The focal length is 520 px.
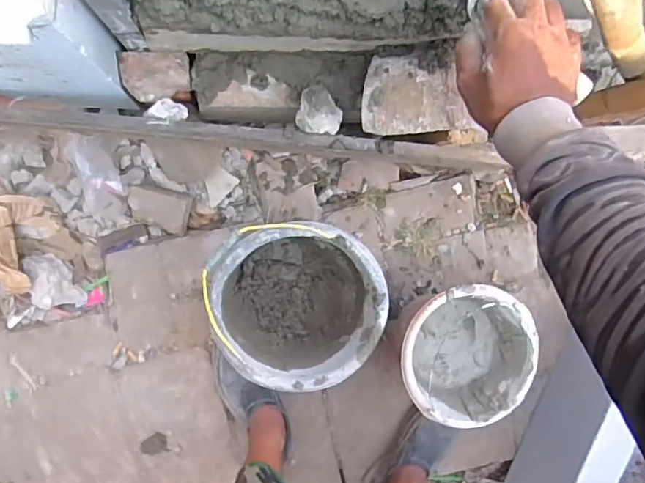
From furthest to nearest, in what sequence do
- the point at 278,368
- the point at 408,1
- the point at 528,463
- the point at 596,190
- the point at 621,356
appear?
the point at 528,463, the point at 278,368, the point at 408,1, the point at 596,190, the point at 621,356

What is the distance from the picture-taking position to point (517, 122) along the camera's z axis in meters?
0.469

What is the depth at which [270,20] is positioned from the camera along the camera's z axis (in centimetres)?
58.5

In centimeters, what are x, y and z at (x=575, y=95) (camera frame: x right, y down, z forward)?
(23.6, -13.7, 50.9)

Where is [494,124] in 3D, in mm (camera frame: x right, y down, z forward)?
(157, -108, 493)

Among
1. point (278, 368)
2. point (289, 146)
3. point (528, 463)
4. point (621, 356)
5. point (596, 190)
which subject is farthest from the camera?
point (528, 463)

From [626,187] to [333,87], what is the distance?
492mm

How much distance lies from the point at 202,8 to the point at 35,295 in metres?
0.649

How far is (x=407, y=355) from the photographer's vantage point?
35.50 inches

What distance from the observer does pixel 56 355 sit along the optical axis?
0.975 metres

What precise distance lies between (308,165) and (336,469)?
0.648 meters

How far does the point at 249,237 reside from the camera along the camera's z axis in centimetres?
80.6

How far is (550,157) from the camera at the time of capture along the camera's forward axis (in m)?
0.438

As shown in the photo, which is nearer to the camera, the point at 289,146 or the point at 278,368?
the point at 289,146

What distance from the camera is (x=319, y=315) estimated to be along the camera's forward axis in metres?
1.007

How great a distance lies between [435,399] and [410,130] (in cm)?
49.5

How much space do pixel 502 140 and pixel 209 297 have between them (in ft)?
1.656

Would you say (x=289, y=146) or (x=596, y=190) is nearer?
(x=596, y=190)

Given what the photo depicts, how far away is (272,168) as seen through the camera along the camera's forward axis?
99.5 cm

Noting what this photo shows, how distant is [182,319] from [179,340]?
1.75 inches

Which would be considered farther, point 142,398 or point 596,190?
point 142,398

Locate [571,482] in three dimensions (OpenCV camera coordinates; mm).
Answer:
(472, 460, 1006)

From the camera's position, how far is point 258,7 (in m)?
0.568
